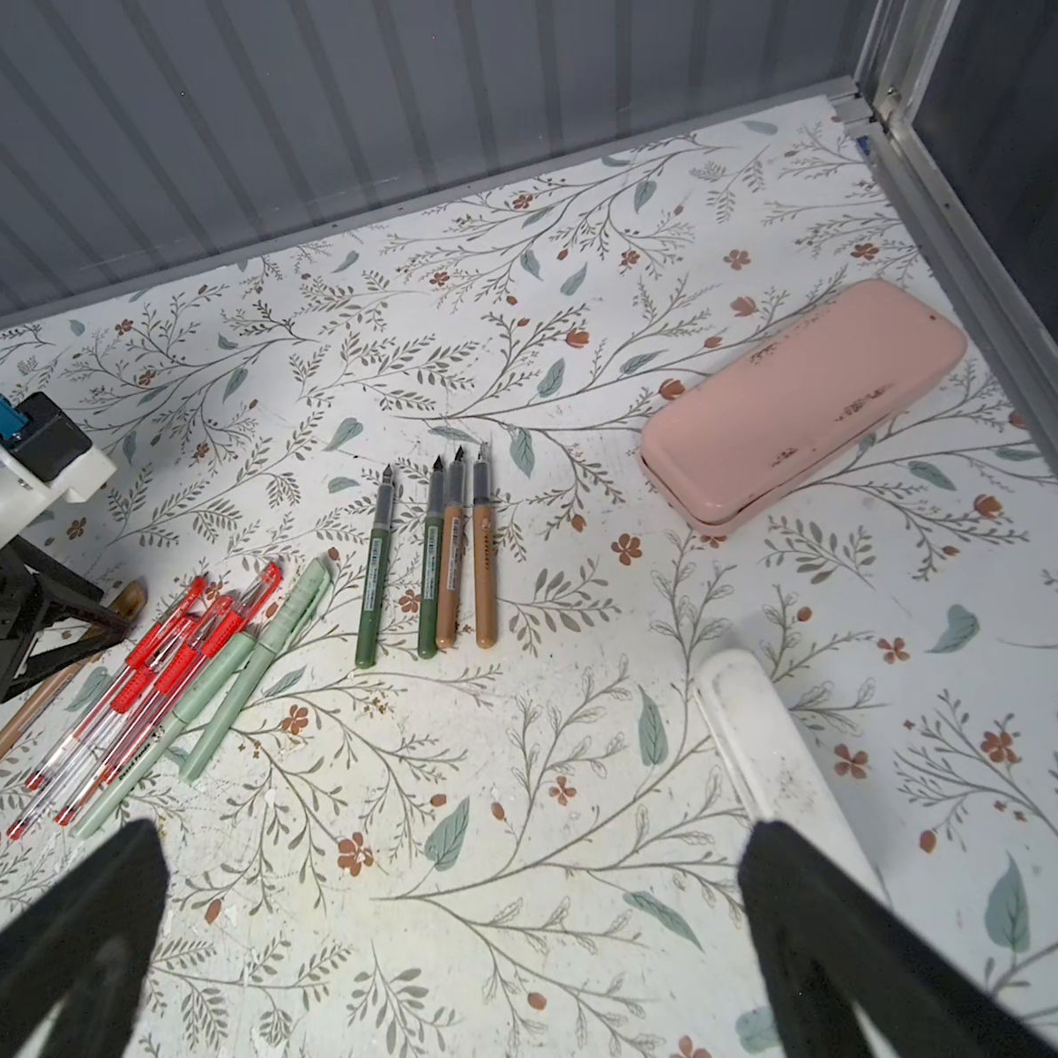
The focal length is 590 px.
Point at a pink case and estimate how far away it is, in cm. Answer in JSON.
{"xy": [807, 405], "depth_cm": 31.0}
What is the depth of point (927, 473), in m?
0.31
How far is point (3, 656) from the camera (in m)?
0.30
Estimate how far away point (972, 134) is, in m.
0.40
